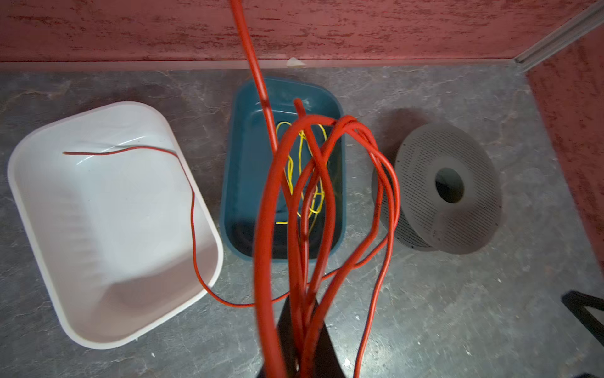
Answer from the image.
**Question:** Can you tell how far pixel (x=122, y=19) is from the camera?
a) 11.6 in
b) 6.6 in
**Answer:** a) 11.6 in

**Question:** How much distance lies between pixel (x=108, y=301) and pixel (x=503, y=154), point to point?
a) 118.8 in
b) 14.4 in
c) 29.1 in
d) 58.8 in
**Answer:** c) 29.1 in

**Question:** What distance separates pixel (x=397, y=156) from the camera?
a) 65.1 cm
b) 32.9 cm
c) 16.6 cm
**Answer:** b) 32.9 cm

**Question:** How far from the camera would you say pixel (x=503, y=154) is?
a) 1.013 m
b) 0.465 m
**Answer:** b) 0.465 m

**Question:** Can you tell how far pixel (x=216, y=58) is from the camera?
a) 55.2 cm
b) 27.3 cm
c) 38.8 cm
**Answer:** c) 38.8 cm

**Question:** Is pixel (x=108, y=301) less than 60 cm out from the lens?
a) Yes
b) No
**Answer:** a) Yes

